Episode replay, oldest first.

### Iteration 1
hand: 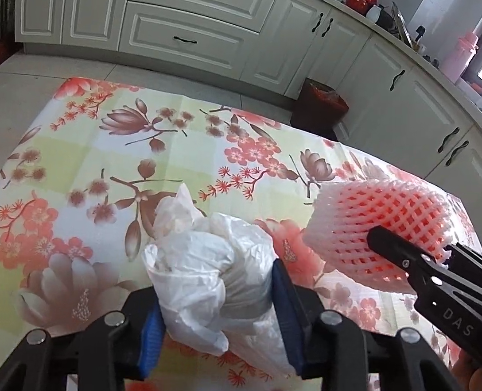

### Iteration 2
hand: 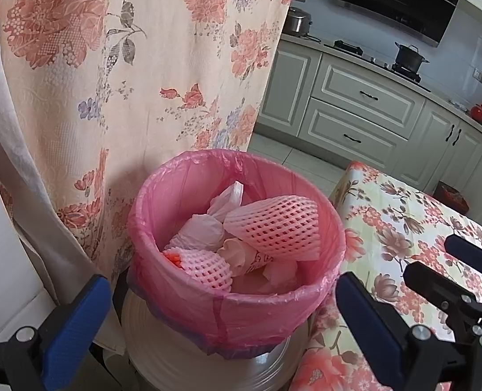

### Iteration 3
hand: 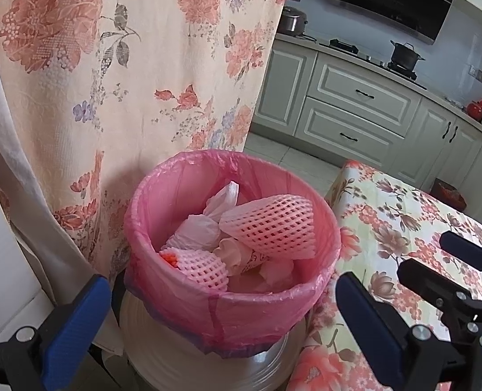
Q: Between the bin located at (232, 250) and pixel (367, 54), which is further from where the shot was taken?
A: Pixel (367, 54).
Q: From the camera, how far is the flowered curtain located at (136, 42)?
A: 0.267 m.
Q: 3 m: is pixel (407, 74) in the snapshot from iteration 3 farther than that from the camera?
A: No.
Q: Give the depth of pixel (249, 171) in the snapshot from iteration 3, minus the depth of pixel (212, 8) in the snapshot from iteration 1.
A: -0.776 m.
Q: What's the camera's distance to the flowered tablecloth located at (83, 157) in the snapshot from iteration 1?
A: 0.206 m.
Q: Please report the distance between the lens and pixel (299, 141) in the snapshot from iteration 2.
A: 1.947 m.
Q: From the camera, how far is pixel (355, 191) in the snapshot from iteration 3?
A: 0.526 m.
